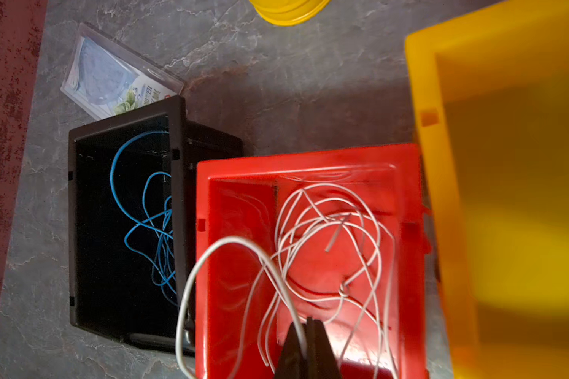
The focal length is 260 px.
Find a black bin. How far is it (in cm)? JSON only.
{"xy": [121, 307], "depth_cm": 22.1}
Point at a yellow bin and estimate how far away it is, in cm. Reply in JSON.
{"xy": [542, 78], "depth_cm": 14.6}
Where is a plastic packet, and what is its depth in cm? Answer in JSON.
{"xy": [114, 83], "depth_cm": 29.5}
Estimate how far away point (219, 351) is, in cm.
15.1
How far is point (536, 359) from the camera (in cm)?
13.9
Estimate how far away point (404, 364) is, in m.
0.10
